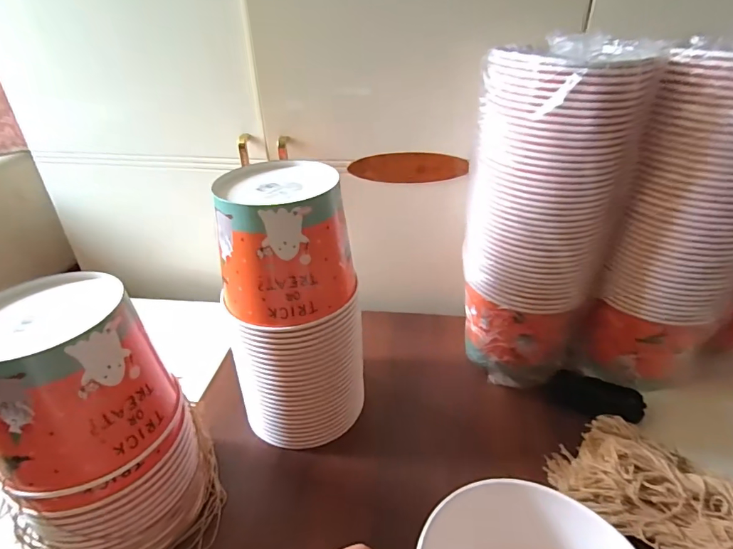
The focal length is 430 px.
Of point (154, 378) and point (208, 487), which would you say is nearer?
point (154, 378)

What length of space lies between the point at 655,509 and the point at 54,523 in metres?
0.575

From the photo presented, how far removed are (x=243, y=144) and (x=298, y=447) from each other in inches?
18.81

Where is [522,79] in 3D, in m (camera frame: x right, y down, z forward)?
(0.164, -0.204, 0.454)

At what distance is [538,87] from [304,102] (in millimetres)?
631

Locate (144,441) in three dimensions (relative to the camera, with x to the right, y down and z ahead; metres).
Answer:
(-0.205, 0.155, 0.400)

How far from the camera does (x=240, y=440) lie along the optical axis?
0.583 m

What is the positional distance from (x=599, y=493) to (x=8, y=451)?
554 mm

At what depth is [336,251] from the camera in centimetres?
45.8

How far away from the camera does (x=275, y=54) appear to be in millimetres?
881

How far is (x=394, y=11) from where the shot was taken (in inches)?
35.54

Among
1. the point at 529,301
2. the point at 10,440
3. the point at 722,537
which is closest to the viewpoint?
the point at 10,440

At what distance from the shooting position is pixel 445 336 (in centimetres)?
72.7

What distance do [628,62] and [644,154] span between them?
121 millimetres

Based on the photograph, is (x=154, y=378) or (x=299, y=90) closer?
(x=154, y=378)

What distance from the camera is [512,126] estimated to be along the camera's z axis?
480 mm

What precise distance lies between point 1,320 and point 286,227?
0.258 metres

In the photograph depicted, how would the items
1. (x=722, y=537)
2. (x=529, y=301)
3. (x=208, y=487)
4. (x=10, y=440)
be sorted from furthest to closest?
(x=529, y=301)
(x=208, y=487)
(x=722, y=537)
(x=10, y=440)

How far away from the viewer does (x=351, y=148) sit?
104.0 cm

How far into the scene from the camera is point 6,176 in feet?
3.141

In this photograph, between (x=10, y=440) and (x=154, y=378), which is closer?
(x=10, y=440)

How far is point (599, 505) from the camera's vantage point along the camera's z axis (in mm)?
458

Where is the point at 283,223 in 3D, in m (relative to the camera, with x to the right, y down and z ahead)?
(-0.079, -0.048, 0.412)
